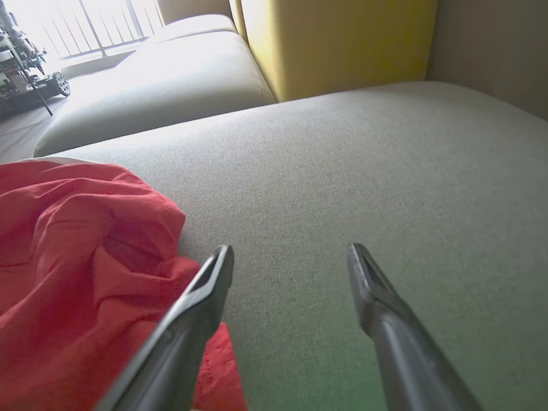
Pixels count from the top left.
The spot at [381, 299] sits 8 cm from the camera.
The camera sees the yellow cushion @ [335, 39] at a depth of 53 cm.
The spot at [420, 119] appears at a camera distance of 33 cm.
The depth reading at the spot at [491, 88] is 46 cm.
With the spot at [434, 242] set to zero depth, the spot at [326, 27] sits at 34 cm.
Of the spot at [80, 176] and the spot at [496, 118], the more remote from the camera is the spot at [496, 118].
